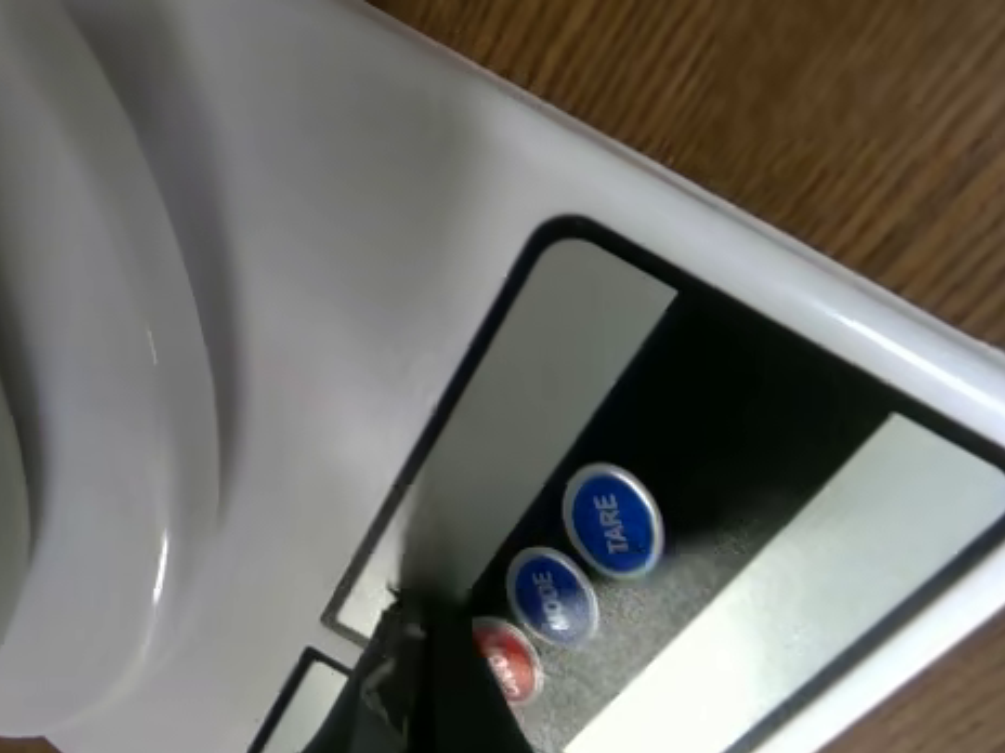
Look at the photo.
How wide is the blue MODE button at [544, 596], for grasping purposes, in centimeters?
About 1.4 cm, judging by the image.
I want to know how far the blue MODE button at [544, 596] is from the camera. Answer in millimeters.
Somewhere near 89 mm.
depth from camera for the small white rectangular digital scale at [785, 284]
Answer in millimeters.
Around 67 mm.
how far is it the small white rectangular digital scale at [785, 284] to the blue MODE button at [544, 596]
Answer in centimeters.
Somewhere around 4.7 cm.
